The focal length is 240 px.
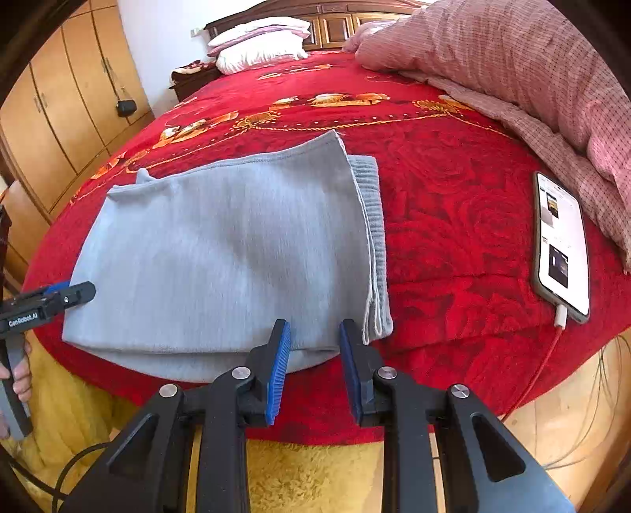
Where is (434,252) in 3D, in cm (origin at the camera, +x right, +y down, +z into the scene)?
(7.5, -0.8, 14.2)

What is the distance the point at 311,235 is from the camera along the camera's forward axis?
138 mm

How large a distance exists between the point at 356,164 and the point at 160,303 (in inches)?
6.45

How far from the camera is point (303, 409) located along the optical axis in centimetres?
10.7

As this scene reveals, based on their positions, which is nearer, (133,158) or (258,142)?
(258,142)

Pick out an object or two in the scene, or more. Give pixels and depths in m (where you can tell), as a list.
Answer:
- grey pants [236, 257]: 0.145 m
- yellow rug [316, 473]: 0.094 m
- pink quilt [512, 59]
- red blanket [453, 197]: 0.168 m
- phone [560, 244]

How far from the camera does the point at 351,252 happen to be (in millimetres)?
126

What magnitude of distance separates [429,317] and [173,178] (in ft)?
0.78

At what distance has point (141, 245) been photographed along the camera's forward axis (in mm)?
172

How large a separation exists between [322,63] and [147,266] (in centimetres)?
107.7

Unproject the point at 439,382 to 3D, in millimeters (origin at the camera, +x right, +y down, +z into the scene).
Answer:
(65, 62, 105)

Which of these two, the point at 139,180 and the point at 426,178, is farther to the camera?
the point at 139,180

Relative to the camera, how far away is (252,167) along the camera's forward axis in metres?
0.17

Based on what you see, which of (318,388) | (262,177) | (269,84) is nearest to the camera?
(318,388)

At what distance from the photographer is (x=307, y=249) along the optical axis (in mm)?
135

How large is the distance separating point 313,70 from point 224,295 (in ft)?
2.75

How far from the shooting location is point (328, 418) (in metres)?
0.10

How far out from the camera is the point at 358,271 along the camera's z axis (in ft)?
0.40
